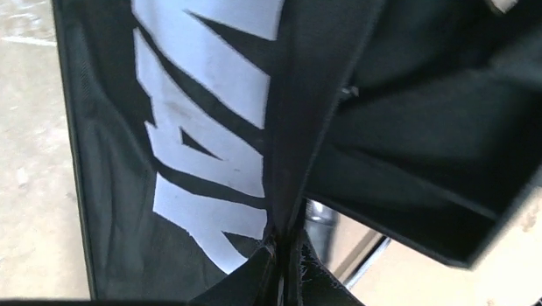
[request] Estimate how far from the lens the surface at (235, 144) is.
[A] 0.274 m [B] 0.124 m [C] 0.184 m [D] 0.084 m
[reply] C
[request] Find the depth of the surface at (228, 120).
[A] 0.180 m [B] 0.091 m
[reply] A
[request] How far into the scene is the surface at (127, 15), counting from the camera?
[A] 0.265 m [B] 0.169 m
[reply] B
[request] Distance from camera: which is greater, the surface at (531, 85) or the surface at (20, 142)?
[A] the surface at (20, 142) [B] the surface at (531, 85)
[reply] A
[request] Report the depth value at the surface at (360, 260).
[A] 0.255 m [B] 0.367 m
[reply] A
